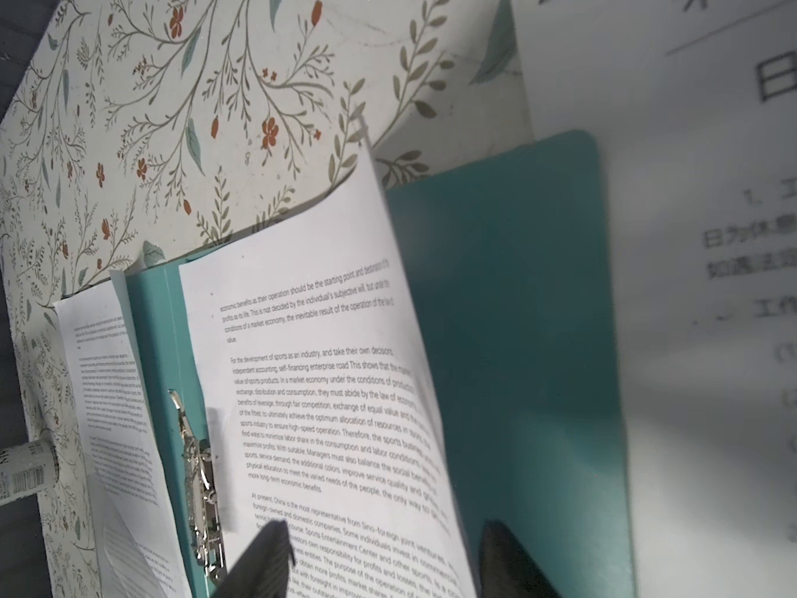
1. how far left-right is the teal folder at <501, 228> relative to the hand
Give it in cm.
Right by 3.7 cm
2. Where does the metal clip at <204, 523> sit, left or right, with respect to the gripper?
Left
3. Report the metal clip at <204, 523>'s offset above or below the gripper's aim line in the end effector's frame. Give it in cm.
Down by 11.5 cm
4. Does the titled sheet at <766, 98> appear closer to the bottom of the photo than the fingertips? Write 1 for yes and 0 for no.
0
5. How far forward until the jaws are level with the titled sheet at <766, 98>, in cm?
3.4 cm
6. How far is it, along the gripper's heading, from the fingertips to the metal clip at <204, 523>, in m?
0.094 m
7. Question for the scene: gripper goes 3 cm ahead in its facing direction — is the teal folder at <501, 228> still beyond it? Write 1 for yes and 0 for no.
1
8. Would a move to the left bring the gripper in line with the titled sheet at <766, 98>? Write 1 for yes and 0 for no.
0
